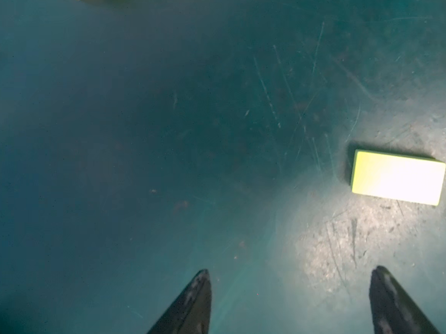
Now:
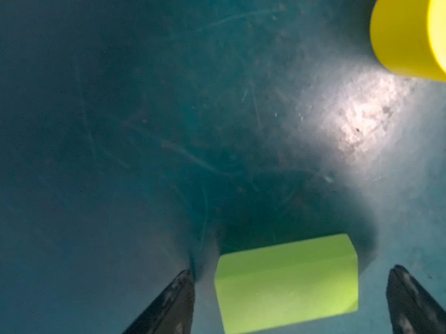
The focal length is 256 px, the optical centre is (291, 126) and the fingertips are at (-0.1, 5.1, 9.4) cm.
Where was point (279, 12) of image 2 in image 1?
[428, 19]
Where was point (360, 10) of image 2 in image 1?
out of view
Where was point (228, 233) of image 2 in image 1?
[365, 137]
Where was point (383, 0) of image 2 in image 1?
out of view
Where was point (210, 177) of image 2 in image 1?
[365, 99]
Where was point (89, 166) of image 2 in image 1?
[308, 77]
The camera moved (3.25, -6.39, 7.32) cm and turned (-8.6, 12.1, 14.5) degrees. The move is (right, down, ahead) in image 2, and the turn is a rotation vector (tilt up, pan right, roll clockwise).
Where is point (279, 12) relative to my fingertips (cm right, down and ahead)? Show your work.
Match in image 1: (428, 19)
Lens distortion: small
Without the rotation = (428, 19) rotated by (8.6, -12.1, -14.5) degrees = (338, -44)
Parallax in x = 338 - 279 = 59 px
Pixels from centre = 338 - 291 = 47 px
Depth = (focal length × move right - pixels from centre × move ahead) / parallax = (256 × 3.25 - 47 × 7.32) / 59 = (832 - 344.04) / 59 = 487.96 / 59 = 8.3 cm
Right of the camera ≈ -0.4 cm
Down from the camera ≈ -3.4 cm
Offset = (right, down, depth) - fingertips = (-0.4, -3.4, 8.3) - (-0.1, 5.1, 9.4) = (-0.3, -8.5, -1.1) cm
Would closing now pinch that exact spot? no
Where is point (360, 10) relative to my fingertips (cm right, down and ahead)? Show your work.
Match in image 1: out of view, so can't triangulate
Depth ≈ 8.1 cm
Right of the camera ≈ 2.2 cm
Down from the camera ≈ -3.4 cm
Offset = (right, down, depth) - fingertips = (2.2, -3.4, 8.1) - (-0.1, 5.1, 9.4) = (2.3, -8.5, -1.3) cm
Would closing now pinch that exact spot? no
